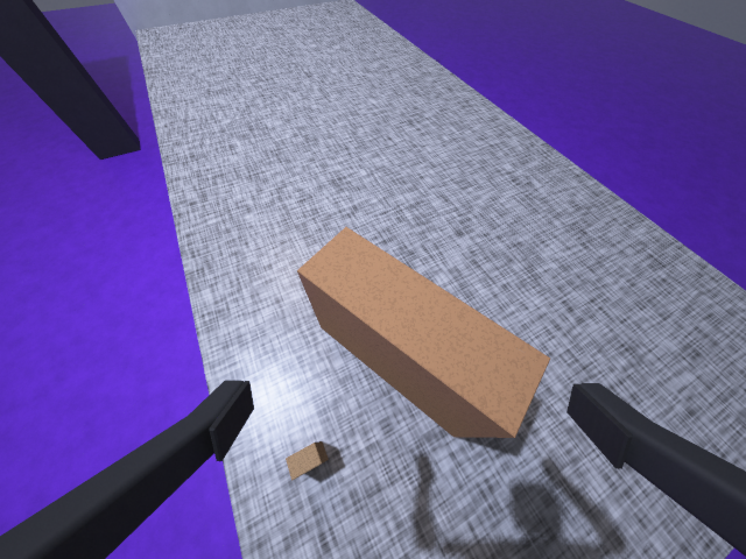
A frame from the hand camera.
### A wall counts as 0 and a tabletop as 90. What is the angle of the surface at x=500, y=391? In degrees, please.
~90 deg

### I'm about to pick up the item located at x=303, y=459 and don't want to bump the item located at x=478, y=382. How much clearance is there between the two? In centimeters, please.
~9 cm

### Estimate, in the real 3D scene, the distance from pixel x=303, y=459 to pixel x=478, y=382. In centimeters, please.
~18 cm

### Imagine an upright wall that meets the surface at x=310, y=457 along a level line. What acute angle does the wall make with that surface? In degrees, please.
~89 deg

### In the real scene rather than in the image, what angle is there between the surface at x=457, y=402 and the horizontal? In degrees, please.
~90 deg

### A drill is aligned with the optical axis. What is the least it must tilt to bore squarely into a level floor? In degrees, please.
~30 deg

